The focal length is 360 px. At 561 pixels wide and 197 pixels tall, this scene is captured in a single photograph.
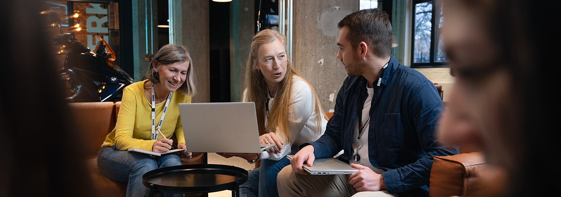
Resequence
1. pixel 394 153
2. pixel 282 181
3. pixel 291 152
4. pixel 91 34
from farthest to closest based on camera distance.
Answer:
1. pixel 91 34
2. pixel 291 152
3. pixel 282 181
4. pixel 394 153

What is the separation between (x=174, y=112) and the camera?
2371mm

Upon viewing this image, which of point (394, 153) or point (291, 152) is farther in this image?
point (291, 152)

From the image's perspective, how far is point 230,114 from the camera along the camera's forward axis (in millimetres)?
1708

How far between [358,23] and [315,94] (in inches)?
25.4

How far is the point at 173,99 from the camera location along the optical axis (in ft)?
7.89

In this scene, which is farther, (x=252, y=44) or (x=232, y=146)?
(x=252, y=44)

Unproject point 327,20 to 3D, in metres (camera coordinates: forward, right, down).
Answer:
(3.99, 0.52, -0.86)

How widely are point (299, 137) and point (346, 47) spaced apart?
0.70 m

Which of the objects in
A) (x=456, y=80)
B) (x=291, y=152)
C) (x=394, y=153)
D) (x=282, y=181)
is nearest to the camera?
(x=456, y=80)

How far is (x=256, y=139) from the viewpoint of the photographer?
1.72 m

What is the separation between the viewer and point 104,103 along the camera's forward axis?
2578mm

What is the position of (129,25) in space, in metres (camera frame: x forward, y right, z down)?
(5.42, -2.27, -1.10)

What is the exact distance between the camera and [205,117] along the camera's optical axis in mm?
1756

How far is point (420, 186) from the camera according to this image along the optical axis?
141cm

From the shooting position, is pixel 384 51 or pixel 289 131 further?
pixel 289 131

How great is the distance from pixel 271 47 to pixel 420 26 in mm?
7439

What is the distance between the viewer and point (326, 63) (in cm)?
405

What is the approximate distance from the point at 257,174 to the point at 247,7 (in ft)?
15.8

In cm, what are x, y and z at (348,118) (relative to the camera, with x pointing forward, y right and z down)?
(181, 34, 10)

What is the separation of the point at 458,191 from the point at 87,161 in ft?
4.09

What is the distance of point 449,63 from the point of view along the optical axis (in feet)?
0.73

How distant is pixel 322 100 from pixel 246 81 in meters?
1.80
